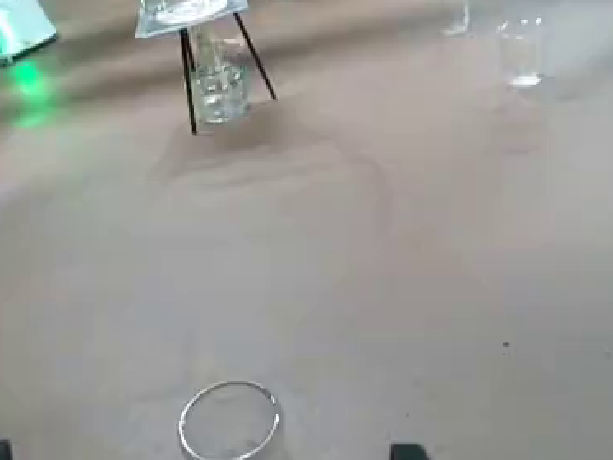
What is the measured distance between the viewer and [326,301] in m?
0.471

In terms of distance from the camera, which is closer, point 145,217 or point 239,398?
point 239,398

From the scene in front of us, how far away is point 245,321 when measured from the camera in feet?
1.531

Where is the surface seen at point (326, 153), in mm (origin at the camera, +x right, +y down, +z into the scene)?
(18, -78, 650)

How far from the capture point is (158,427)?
1.310 feet

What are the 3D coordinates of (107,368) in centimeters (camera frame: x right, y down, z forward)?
(-14.4, 10.1, 44.9)

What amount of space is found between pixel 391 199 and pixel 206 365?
0.224m

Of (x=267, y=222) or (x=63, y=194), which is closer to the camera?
(x=267, y=222)

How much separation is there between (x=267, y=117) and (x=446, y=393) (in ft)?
1.457

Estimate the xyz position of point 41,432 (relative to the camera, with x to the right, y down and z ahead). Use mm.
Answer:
(-177, 136, 410)

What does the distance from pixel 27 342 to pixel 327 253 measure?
9.86 inches

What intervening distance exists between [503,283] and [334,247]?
0.436 ft

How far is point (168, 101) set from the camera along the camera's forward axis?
33.19 inches

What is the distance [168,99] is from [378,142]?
0.338m

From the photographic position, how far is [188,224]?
586 millimetres

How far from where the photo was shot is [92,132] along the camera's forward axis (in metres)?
0.807

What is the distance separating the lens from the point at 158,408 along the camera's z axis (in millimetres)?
412

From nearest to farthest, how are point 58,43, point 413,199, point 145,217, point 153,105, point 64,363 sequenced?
point 64,363 < point 413,199 < point 145,217 < point 153,105 < point 58,43

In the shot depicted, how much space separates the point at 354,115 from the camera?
2.326 feet

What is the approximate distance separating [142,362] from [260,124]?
0.363 metres

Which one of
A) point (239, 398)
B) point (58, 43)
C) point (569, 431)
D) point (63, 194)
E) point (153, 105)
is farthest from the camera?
point (58, 43)

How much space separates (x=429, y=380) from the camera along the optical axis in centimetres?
39.8

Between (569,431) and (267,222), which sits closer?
(569,431)
